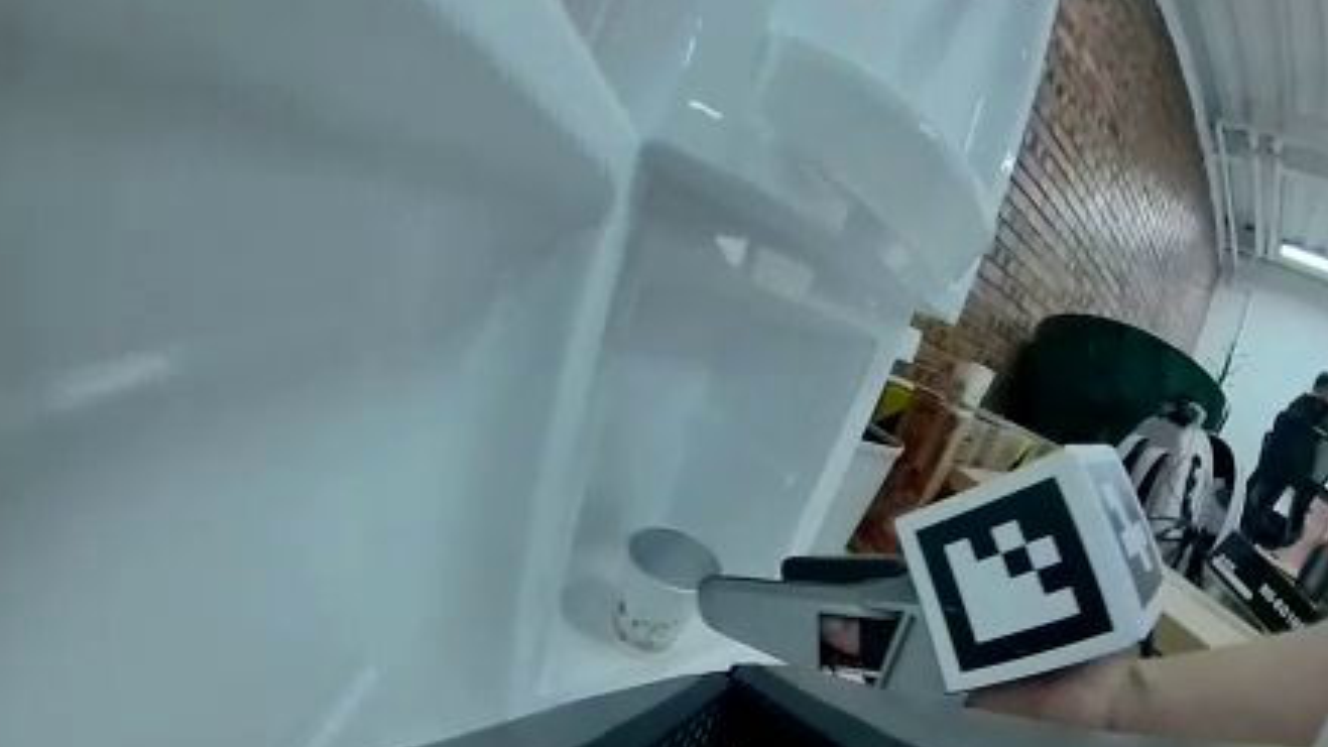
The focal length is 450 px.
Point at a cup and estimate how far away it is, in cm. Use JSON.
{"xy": [648, 579], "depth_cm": 30.4}
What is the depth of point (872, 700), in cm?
8.3
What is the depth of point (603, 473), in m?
0.440
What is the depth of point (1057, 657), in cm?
11.8
